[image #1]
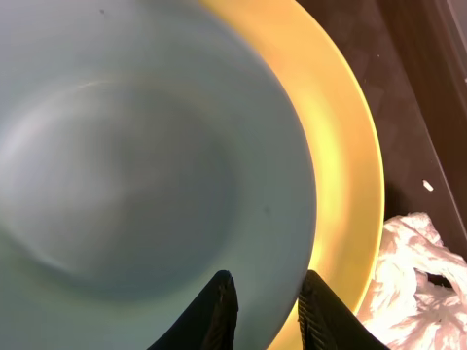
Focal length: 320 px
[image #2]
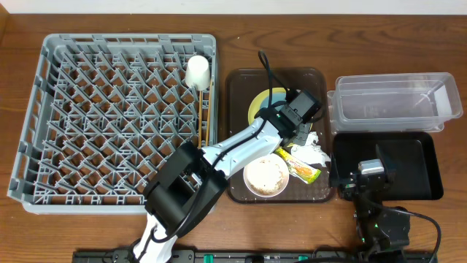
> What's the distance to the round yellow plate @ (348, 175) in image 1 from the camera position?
roughly 12.4 cm
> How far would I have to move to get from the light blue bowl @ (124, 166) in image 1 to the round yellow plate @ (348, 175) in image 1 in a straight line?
roughly 9.1 cm
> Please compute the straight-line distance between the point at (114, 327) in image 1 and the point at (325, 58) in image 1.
roughly 13.5 cm
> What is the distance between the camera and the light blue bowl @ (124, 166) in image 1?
roughly 13.4 cm
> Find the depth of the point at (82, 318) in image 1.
roughly 13.3 cm
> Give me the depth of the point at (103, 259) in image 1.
roughly 13.7 cm
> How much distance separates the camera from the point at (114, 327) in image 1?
roughly 13.2 cm
